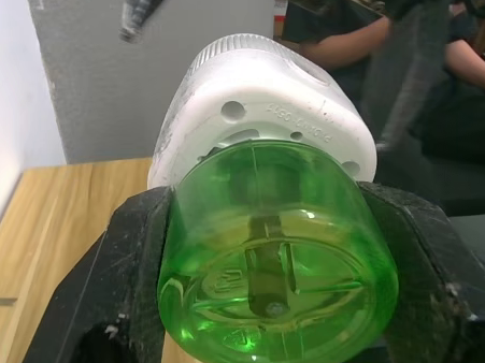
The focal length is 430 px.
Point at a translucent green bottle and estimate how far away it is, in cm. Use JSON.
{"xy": [279, 279], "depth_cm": 7.4}
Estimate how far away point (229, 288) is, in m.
0.075
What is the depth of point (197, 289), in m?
0.074
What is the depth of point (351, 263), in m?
0.071
